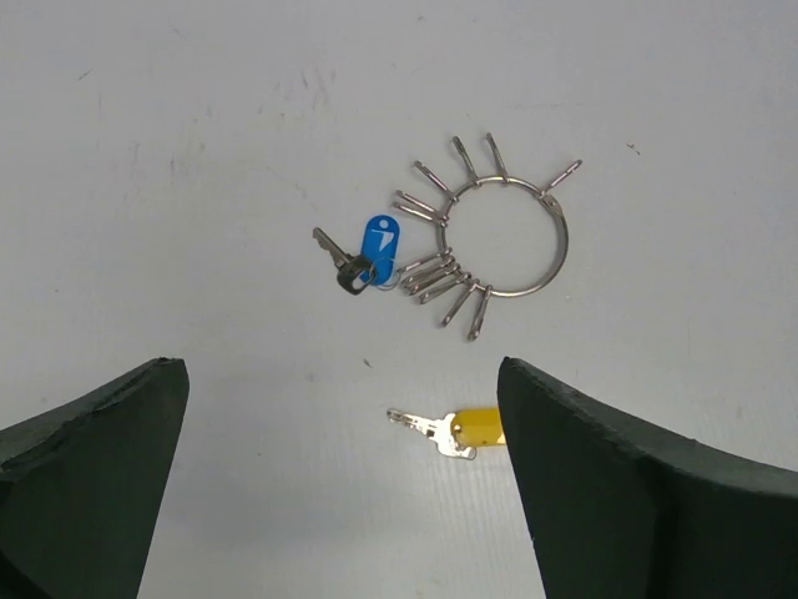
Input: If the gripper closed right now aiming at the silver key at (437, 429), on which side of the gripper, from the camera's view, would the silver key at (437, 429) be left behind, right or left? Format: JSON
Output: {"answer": "right"}
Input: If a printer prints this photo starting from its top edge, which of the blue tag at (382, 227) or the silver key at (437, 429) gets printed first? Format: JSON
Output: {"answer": "the blue tag"}
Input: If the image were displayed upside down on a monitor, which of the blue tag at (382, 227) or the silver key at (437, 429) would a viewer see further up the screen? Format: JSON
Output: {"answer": "the silver key"}
